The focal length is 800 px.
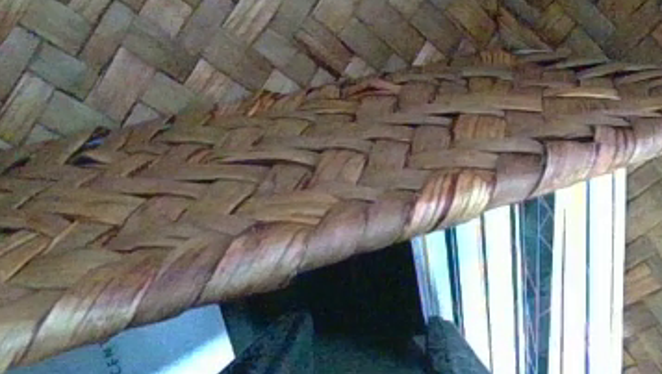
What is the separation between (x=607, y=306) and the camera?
0.172 metres

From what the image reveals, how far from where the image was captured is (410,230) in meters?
0.105

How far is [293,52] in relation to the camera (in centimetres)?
17.0

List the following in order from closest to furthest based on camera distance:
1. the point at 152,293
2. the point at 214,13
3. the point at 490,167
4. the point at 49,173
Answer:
the point at 152,293
the point at 490,167
the point at 49,173
the point at 214,13

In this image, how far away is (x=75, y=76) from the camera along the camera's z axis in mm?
152

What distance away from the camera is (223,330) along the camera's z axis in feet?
0.539

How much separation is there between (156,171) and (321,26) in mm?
59

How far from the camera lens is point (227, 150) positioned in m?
0.135

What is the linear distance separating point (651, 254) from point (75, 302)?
0.418ft

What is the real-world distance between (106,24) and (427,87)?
0.202 feet

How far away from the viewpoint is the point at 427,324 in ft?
0.447

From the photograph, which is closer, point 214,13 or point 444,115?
point 444,115

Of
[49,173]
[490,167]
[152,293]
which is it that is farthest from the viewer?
[49,173]

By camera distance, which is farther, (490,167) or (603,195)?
(603,195)

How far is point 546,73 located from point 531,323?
51mm

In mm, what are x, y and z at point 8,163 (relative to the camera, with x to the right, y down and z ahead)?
(-55, -4, 142)

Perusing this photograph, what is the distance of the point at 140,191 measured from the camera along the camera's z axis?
0.118 metres

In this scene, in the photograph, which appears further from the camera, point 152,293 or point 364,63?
point 364,63

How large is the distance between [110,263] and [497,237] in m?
0.082

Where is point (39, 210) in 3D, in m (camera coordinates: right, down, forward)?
(-0.040, 0.003, 0.115)

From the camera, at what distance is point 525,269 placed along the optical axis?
0.157 metres

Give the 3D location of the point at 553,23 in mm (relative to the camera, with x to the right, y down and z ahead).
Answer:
(51, -37, 181)

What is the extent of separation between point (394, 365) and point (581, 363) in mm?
44
